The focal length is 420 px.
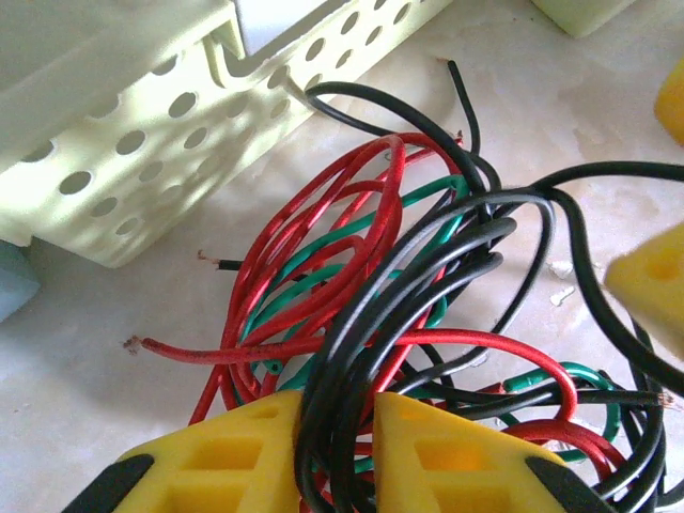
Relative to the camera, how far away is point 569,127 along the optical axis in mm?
170

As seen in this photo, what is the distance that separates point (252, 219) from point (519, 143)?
10.8 centimetres

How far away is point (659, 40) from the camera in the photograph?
0.186 meters

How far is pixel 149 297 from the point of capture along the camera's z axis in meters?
0.138

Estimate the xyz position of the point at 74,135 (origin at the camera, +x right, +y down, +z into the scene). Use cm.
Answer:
(-4.9, -2.4, 7.9)

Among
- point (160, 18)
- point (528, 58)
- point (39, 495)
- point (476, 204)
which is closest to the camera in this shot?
point (160, 18)

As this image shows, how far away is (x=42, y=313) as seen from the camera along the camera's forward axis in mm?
134

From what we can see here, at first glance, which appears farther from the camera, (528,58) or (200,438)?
(528,58)

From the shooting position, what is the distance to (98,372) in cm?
13.1

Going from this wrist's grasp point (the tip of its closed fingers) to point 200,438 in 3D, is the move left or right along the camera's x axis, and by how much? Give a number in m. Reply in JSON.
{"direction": "left", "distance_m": 0.023}

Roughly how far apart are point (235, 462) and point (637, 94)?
208mm

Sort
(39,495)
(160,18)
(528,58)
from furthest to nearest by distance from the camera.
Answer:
(528,58) > (39,495) > (160,18)

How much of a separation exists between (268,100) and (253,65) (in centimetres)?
2.3

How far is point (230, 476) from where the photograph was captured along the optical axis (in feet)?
0.196

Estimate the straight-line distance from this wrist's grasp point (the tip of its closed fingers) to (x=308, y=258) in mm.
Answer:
45

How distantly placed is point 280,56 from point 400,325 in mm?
79

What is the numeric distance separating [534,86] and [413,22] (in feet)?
0.188

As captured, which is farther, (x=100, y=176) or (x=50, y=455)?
(x=50, y=455)

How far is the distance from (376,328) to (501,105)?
0.135m

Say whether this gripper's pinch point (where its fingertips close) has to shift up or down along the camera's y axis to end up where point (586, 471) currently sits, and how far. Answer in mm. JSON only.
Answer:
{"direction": "down", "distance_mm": 33}

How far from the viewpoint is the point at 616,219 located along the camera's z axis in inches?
6.28

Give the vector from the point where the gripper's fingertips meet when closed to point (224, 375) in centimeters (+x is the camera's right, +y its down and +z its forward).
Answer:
(-3.1, -0.3, 2.0)

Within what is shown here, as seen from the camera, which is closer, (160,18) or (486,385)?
(160,18)

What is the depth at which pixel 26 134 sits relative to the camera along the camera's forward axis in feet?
0.200

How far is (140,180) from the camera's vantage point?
108mm

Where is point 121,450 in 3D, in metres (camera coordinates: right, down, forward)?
(-0.064, 0.057, 0.125)

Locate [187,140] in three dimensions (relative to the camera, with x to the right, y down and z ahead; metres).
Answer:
(-0.039, -0.031, 0.110)
